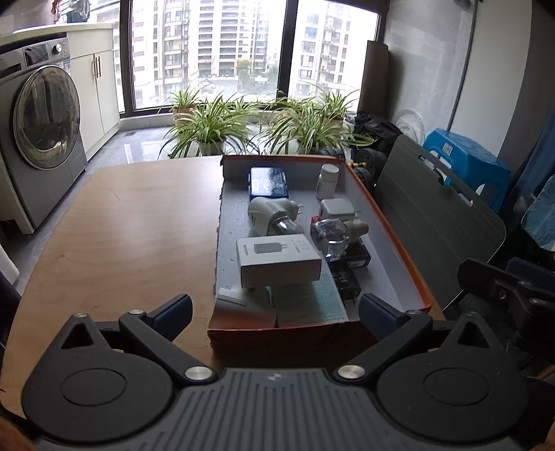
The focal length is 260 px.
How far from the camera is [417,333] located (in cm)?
7.6

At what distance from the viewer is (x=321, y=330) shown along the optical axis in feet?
0.719

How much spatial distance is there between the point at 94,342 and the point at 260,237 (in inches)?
8.33

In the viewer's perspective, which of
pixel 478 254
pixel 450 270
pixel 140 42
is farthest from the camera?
pixel 140 42

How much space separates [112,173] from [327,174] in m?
0.443

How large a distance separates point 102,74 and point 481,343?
6.523 ft

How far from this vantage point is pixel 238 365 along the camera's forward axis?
22.4cm

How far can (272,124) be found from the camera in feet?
5.008

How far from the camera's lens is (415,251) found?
79.9 centimetres

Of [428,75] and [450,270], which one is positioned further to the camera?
[428,75]

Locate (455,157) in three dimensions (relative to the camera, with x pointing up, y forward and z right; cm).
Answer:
(25.2, 64.6, 56.4)

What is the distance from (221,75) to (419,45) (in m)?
1.390

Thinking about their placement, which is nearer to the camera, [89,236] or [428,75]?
[89,236]

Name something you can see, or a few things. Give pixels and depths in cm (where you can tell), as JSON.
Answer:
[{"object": "counter", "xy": [121, 222], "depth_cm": 35.8}, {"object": "blue case", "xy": [268, 181], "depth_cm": 40.1}, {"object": "white carton", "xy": [279, 261], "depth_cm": 23.0}, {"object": "white plug adapter", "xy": [269, 215], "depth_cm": 31.1}, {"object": "clear glass bottle", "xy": [331, 236]}, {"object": "orange-rimmed box", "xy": [389, 239], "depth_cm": 32.3}]

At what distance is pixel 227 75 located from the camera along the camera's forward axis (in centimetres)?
160.9

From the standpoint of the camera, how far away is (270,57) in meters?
1.557

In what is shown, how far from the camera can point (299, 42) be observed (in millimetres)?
1473

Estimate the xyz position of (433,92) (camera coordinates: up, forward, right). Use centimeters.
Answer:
(82.1, 109.8, 88.7)
